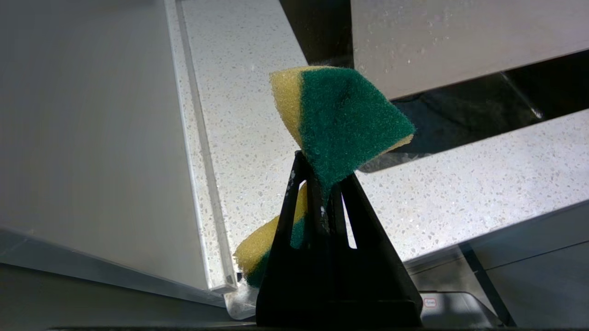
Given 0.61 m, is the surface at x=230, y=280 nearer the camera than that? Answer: yes
